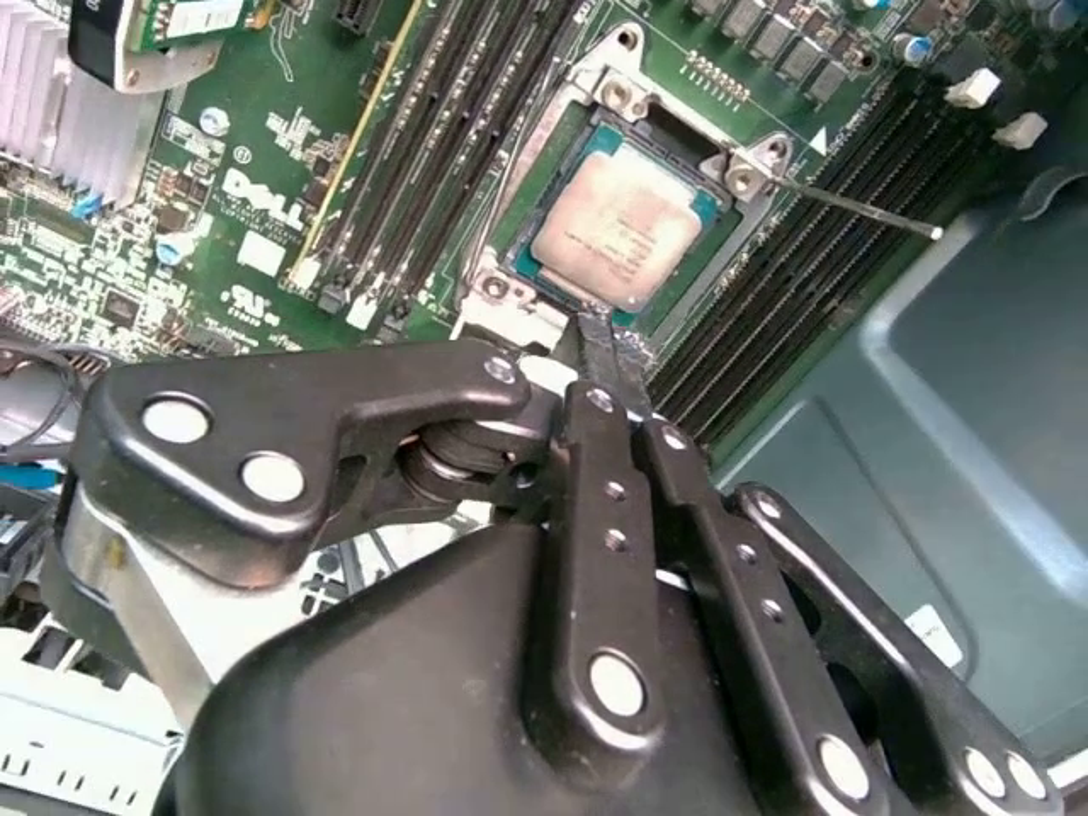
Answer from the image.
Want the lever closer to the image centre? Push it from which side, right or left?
right

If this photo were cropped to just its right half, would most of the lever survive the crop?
yes

